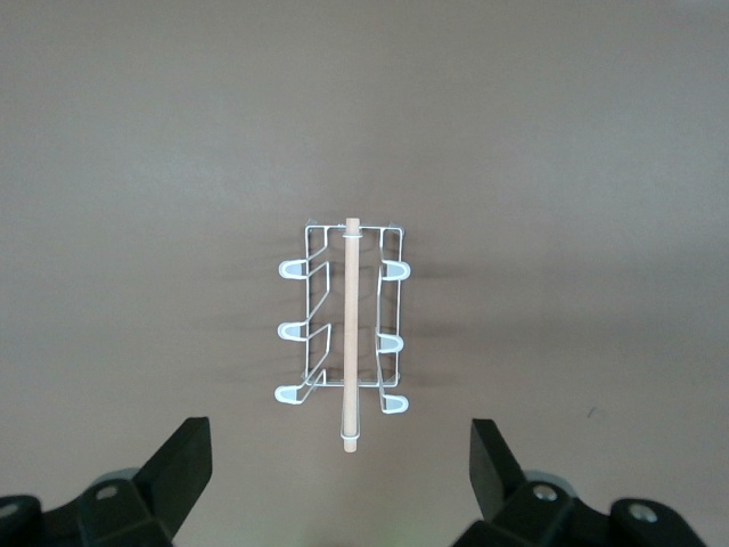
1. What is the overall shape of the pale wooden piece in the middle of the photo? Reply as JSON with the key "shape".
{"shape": "long thin rod"}
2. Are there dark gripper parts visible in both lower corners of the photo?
Yes, there are.
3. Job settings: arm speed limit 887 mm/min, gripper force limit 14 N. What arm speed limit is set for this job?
The arm speed limit is 887 mm/min.
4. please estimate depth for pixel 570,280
Around 63.0 centimeters.
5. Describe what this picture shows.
A white wire rack with looped prongs and a pale wooden rod down its middle sits on a plain greyish surface, with two black gripper fingers at the bottom of the view.
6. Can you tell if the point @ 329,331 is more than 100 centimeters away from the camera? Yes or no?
No.
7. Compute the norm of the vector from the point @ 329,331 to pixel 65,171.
Around 42.2 centimeters.
